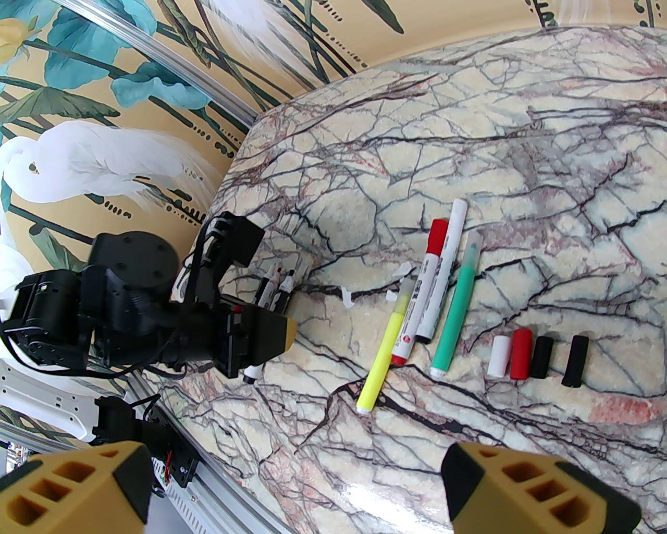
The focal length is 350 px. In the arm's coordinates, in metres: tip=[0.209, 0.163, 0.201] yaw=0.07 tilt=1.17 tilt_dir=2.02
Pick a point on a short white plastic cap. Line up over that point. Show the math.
Short white plastic cap: at (500, 356)
Going straight down, the gripper lands at: (481, 436)
Offset right in the picture: about 0.027 m
Offset up in the picture: about 0.058 m
Picture right, in the arm's axes = (cos(yaw), sin(yaw)) = (cos(0.07), sin(0.07)) = (0.998, 0.070)
Picture up, in the arm's axes = (-sin(yaw), cos(yaw)) = (-0.070, 0.998)
Move = offset right * picture right + offset up * picture up = 0.027 * (0.998, 0.070) + 0.058 * (-0.070, 0.998) = (0.023, 0.060) m
Goal = tip + move = (0.209, 0.163) + (0.023, 0.060) = (0.232, 0.223) m
Distance to move = sqrt(0.023^2 + 0.060^2) = 0.064 m
Lined up already (within 0.02 m)? 0.064 >= 0.02, so no
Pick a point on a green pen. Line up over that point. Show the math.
Green pen: at (458, 308)
Going straight down, the gripper lands at: (481, 436)
Offset right in the picture: about -0.001 m
Offset up in the picture: about 0.110 m
Picture right, in the arm's axes = (cos(yaw), sin(yaw)) = (cos(0.07), sin(0.07)) = (0.998, 0.070)
Picture up, in the arm's axes = (-sin(yaw), cos(yaw)) = (-0.070, 0.998)
Move = offset right * picture right + offset up * picture up = -0.001 * (0.998, 0.070) + 0.110 * (-0.070, 0.998) = (-0.009, 0.110) m
Goal = tip + move = (0.209, 0.163) + (-0.009, 0.110) = (0.200, 0.273) m
Distance to move = sqrt((-0.009)^2 + 0.110^2) = 0.110 m
Lined up already (within 0.02 m)? 0.110 >= 0.02, so no
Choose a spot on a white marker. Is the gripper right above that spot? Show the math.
White marker: at (439, 295)
Going straight down, the gripper lands at: (481, 436)
Offset right in the picture: about -0.017 m
Offset up in the picture: about 0.129 m
Picture right, in the arm's axes = (cos(yaw), sin(yaw)) = (cos(0.07), sin(0.07)) = (0.998, 0.070)
Picture up, in the arm's axes = (-sin(yaw), cos(yaw)) = (-0.070, 0.998)
Move = offset right * picture right + offset up * picture up = -0.017 * (0.998, 0.070) + 0.129 * (-0.070, 0.998) = (-0.026, 0.128) m
Goal = tip + move = (0.209, 0.163) + (-0.026, 0.128) = (0.183, 0.291) m
Distance to move = sqrt((-0.026)^2 + 0.128^2) = 0.131 m
Lined up (within 0.02 m)? 0.131 >= 0.02, so no
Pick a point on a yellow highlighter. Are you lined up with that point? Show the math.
Yellow highlighter: at (388, 355)
Going straight down, the gripper lands at: (481, 436)
Offset right in the picture: about -0.075 m
Offset up in the picture: about 0.089 m
Picture right, in the arm's axes = (cos(yaw), sin(yaw)) = (cos(0.07), sin(0.07)) = (0.998, 0.070)
Picture up, in the arm's axes = (-sin(yaw), cos(yaw)) = (-0.070, 0.998)
Move = offset right * picture right + offset up * picture up = -0.075 * (0.998, 0.070) + 0.089 * (-0.070, 0.998) = (-0.081, 0.084) m
Goal = tip + move = (0.209, 0.163) + (-0.081, 0.084) = (0.128, 0.247) m
Distance to move = sqrt((-0.081)^2 + 0.084^2) = 0.117 m
Lined up (within 0.02 m)? 0.117 >= 0.02, so no
